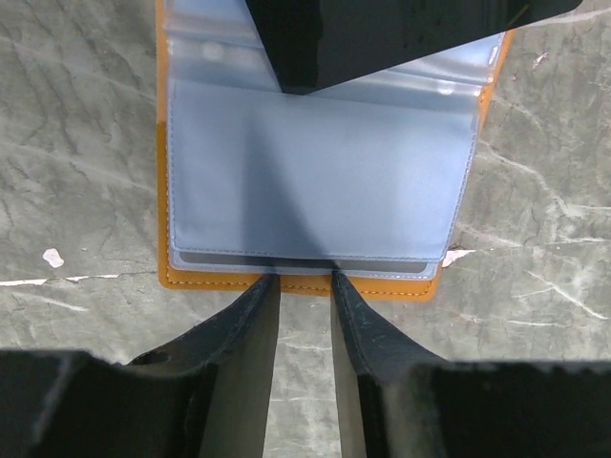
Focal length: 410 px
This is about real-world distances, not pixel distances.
**Question:** Give an estimate of the distance between point (270, 346) and point (535, 131).
**Answer:** Straight line: 11.7 centimetres.

**Question:** What distance separates point (197, 191) from point (478, 399)?
**Answer:** They're about 10.4 centimetres apart.

**Question:** Straight-line distance, point (377, 366) to point (513, 45)?
**Answer:** I'd say 11.7 centimetres.

